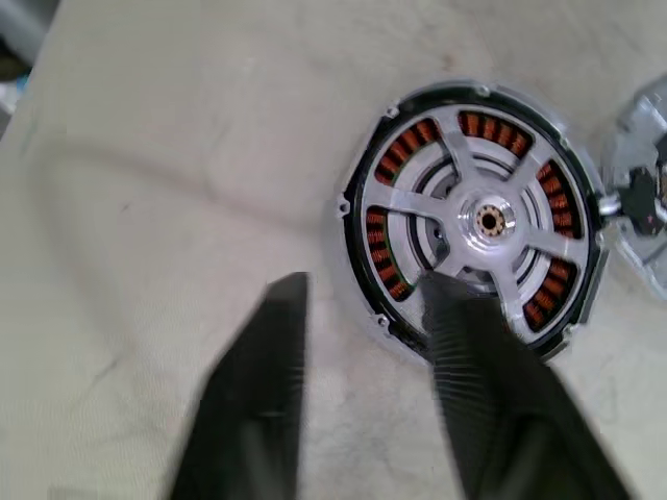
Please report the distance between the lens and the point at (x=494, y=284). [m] Around 0.141 meters.
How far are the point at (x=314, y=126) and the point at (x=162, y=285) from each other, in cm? Just about 8.2 centimeters.
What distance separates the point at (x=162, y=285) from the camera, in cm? Depth: 14.3 centimeters.
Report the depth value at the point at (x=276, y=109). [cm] The depth is 15.8 centimeters.
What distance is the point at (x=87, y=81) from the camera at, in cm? Estimated at 14.6 centimeters.
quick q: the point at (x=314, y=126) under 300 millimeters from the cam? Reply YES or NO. YES
